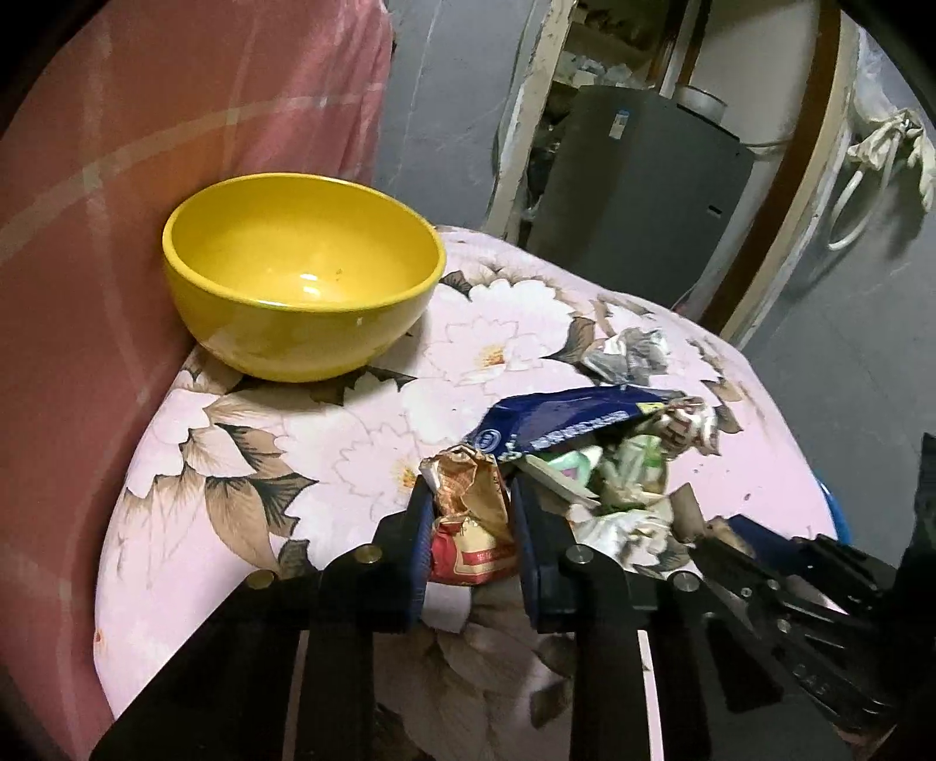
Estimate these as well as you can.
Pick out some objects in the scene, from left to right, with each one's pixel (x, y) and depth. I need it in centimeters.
1. yellow bowl: [285, 277]; 19.0 cm
2. dark blue wrapper: [515, 427]; 13.9 cm
3. crumpled silver wrapper: [632, 355]; 19.9 cm
4. crumpled green plastic wrapper: [632, 473]; 13.9 cm
5. dark gray refrigerator: [642, 189]; 82.3 cm
6. crumpled silver wrapper: [685, 423]; 14.0 cm

